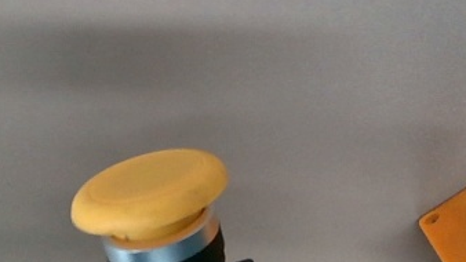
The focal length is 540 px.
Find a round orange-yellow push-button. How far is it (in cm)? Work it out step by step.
Pixel: (150, 195)
Edges: (72, 219), (226, 173)
Apparent size = √((226 - 72)² + (219 - 173)²) = 161 px
True size ≈ 4.0 cm
Distance from the camera = focal length × true size / apparent size = 540 × 4.0 / 161 = 13.4 cm
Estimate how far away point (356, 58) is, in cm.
23.5
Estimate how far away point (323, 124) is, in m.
0.244
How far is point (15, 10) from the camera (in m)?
0.238
